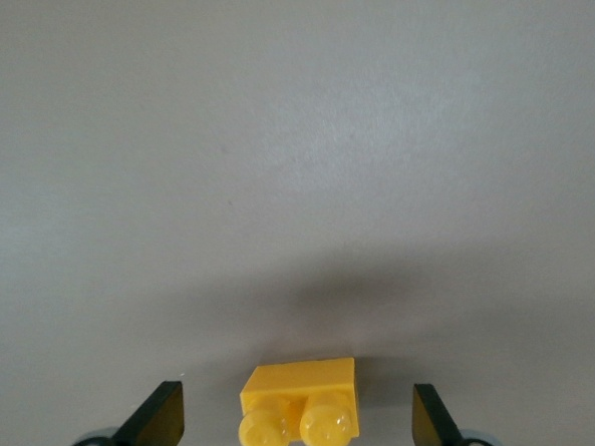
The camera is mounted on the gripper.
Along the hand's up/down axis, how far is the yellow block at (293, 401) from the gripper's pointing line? 1.0 inches down
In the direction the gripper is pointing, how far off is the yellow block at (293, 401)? 1.6 inches
